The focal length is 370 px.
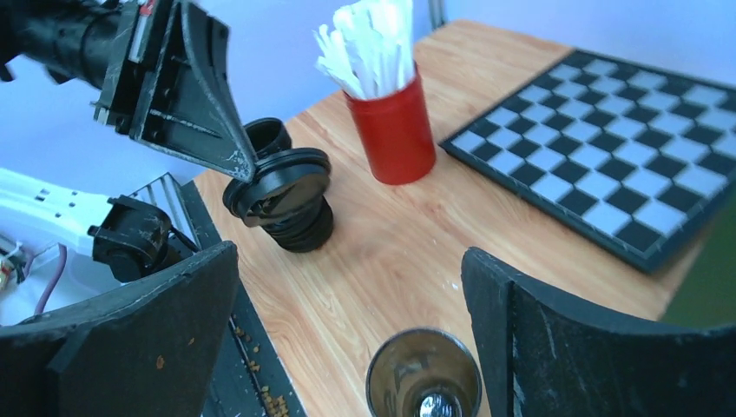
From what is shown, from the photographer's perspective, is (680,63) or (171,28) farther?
(680,63)

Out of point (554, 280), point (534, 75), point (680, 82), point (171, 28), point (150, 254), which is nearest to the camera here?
point (171, 28)

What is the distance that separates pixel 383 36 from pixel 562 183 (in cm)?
28.5

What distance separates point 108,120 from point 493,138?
47.4cm

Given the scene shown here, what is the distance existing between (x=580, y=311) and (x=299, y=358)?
0.40 meters

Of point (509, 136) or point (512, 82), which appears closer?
point (509, 136)

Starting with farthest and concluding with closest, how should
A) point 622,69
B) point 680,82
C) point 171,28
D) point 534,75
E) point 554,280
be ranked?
point 534,75
point 622,69
point 680,82
point 554,280
point 171,28

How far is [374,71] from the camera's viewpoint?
451 millimetres

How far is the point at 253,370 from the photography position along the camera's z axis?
1.459 ft

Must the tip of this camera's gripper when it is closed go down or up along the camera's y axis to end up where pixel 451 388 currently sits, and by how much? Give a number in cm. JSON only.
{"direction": "down", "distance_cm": 15.5}

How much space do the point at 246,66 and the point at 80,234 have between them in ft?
1.50

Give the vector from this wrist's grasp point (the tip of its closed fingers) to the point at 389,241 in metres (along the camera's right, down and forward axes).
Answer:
(0.039, 0.030, 0.351)

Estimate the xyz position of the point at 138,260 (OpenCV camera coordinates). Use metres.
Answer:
(-0.271, 0.065, 0.444)

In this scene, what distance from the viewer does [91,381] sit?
0.07 meters

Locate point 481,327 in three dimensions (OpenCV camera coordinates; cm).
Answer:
(3.9, 4.0, 12.3)

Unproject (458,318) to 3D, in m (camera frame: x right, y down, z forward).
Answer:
(0.103, 0.122, 0.406)

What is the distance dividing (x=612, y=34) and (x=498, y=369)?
704mm

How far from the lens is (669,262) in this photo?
1.219ft

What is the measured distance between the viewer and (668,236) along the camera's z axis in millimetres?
381

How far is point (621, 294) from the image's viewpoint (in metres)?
0.38

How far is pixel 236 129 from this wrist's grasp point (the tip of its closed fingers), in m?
0.15

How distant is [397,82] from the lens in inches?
17.79

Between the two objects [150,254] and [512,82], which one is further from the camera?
[512,82]

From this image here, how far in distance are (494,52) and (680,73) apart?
302 millimetres

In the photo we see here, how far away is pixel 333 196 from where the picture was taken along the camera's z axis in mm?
590

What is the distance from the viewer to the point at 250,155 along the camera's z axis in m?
0.26

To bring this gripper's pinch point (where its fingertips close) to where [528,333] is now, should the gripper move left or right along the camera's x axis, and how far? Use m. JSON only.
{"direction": "right", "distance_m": 0.044}
